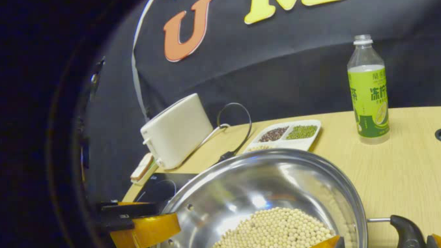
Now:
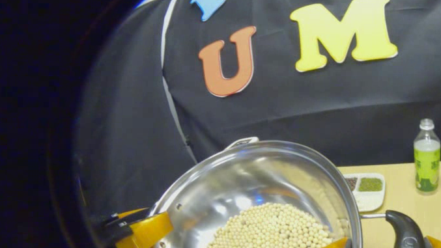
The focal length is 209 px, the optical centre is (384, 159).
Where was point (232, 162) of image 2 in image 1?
moved
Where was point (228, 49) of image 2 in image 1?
[188, 17]
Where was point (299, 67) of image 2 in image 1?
[247, 20]
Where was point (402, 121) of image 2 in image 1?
hidden
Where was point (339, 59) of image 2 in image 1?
[288, 6]
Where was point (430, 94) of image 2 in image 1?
[388, 31]
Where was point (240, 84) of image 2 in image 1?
[193, 46]
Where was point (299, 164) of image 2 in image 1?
moved
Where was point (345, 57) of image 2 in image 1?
[294, 4]
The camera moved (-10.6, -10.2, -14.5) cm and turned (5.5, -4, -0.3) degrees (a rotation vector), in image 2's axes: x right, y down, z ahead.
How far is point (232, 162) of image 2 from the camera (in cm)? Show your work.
Same point in image 1: it moved, so can't triangulate
Depth ≈ 21.2 cm
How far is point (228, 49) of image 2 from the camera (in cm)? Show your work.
Same point in image 1: (188, 17)
Lens distortion: too large to triangulate
Depth ≈ 55.1 cm
